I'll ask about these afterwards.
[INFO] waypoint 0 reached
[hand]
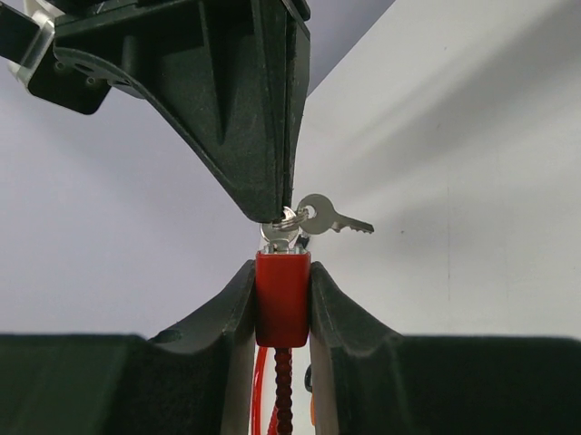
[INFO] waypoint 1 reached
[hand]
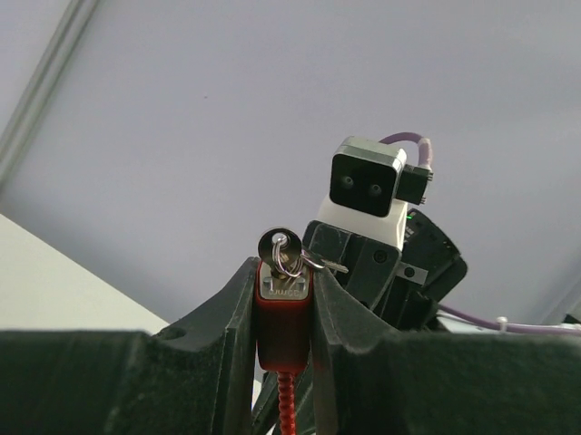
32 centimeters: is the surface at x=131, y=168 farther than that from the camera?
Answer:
Yes
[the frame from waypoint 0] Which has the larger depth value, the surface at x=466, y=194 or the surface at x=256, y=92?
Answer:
Comparing how far the surface at x=466, y=194 and the surface at x=256, y=92 are from the camera, the farther is the surface at x=466, y=194.
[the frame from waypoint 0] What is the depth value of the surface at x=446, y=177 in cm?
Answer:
Along the camera's viewing axis, the surface at x=446, y=177 is 31.5 centimeters out.
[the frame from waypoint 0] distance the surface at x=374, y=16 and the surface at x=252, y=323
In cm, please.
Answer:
The real-world distance between the surface at x=374, y=16 and the surface at x=252, y=323 is approximately 61.8 centimeters.
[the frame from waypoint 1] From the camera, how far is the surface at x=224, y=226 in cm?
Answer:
The range from the camera to the surface at x=224, y=226 is 67.1 centimeters.
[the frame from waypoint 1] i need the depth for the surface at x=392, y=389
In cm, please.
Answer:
The camera is separated from the surface at x=392, y=389 by 3.9 centimeters.
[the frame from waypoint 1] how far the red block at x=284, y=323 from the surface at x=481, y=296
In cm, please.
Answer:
The distance of the red block at x=284, y=323 from the surface at x=481, y=296 is about 68.3 centimeters.
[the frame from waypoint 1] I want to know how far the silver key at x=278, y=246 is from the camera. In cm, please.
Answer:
The distance between the lens and the silver key at x=278, y=246 is 11.6 centimeters.
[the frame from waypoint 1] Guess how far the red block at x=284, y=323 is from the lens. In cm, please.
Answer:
The camera sees the red block at x=284, y=323 at a depth of 11.0 centimeters.
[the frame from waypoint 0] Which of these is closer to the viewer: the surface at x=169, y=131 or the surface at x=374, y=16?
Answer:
In the comparison between the surface at x=169, y=131 and the surface at x=374, y=16, the closer to the camera is the surface at x=374, y=16.
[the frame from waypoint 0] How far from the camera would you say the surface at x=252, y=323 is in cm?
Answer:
In camera coordinates, the surface at x=252, y=323 has a depth of 11.3 centimeters.
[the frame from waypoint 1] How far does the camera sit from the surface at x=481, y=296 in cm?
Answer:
The distance from the camera to the surface at x=481, y=296 is 67.6 centimeters.
